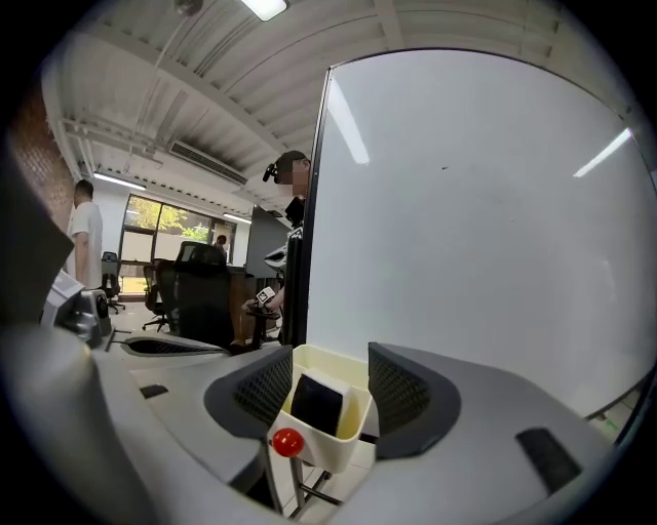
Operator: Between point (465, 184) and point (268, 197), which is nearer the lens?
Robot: point (465, 184)
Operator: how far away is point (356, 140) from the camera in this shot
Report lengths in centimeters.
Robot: 23.4
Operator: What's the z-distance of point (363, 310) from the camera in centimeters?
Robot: 20.4
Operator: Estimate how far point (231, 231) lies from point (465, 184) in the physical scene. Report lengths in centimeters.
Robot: 357.3
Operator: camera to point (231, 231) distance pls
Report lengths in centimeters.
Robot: 289.6
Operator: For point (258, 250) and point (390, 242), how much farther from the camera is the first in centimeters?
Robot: 121.6
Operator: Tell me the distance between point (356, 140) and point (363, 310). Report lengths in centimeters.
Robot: 28.3
